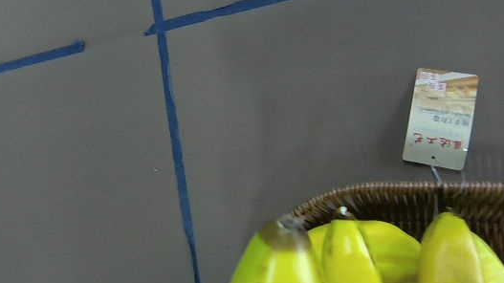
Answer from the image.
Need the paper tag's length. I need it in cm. About 7.2 cm, I think.
